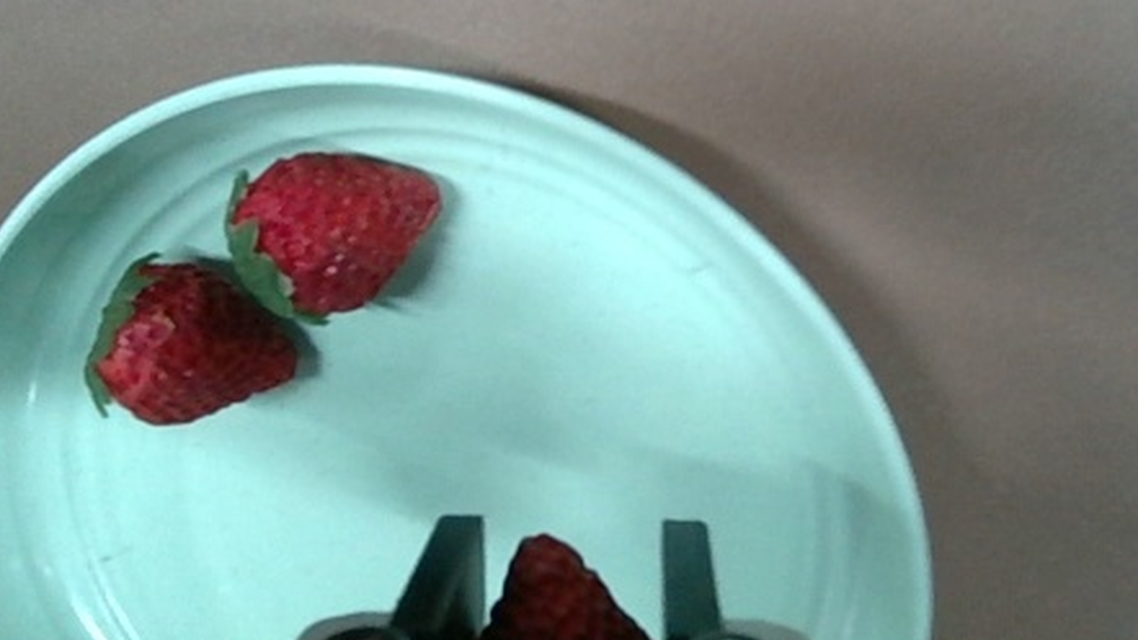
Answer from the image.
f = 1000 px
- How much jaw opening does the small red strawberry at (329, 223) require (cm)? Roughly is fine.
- 3 cm
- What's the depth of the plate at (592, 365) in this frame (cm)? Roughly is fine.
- 20 cm
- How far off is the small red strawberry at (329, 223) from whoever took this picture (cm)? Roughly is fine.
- 17 cm
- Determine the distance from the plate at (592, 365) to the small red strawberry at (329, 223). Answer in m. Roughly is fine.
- 0.06 m
